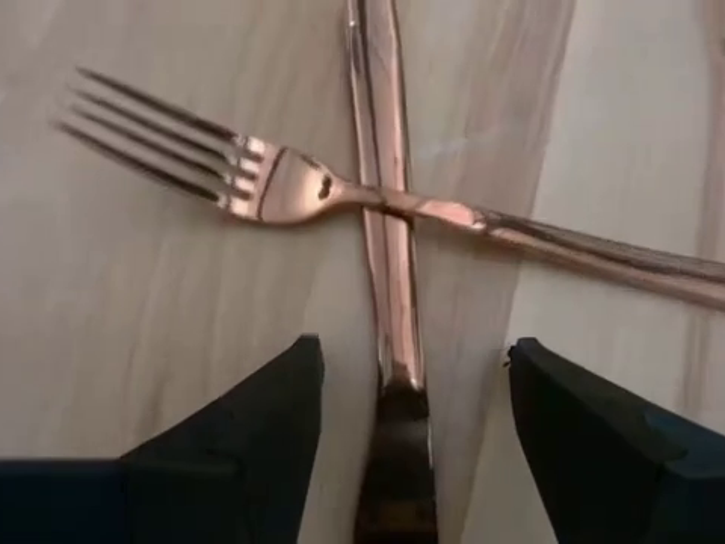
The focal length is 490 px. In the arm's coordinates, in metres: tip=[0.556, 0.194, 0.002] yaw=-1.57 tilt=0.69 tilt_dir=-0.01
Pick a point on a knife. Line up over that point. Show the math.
Knife: at (388, 227)
Where the gripper would land: (416, 358)
Error right in the image ≈ -0.006 m
Error up in the image ≈ 0.028 m
Image right, in the arm's axes = (cos(yaw), sin(yaw)) = (cos(-1.57), sin(-1.57)) = (0.001, -1.000)
Image up, in the arm's axes = (-sin(yaw), cos(yaw)) = (1.000, 0.001)
Move = error right × image right + error up × image up = -0.006 × (0.001, -1.000) + 0.028 × (1.000, 0.001) = (0.028, 0.006) m
Target = tip + move = (0.556, 0.194) + (0.028, 0.006) = (0.584, 0.200) m
Length of the move = √(0.028² + 0.006²) = 0.029 m
Lined up before moving (within 0.02 m)? 0.029 ≥ 0.02, so no
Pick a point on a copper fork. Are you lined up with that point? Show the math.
Copper fork: at (337, 188)
Where the gripper would land: (416, 358)
Error right in the image ≈ -0.018 m
Error up in the image ≈ 0.037 m
Image right, in the arm's axes = (cos(yaw), sin(yaw)) = (cos(-1.57), sin(-1.57)) = (0.001, -1.000)
Image up, in the arm's axes = (-sin(yaw), cos(yaw)) = (1.000, 0.001)
Move = error right × image right + error up × image up = -0.018 × (0.001, -1.000) + 0.037 × (1.000, 0.001) = (0.037, 0.018) m
Target = tip + move = (0.556, 0.194) + (0.037, 0.018) = (0.593, 0.212) m
Length of the move = √(0.037² + 0.018²) = 0.041 m
Lined up (within 0.02 m)? 0.041 ≥ 0.02, so no
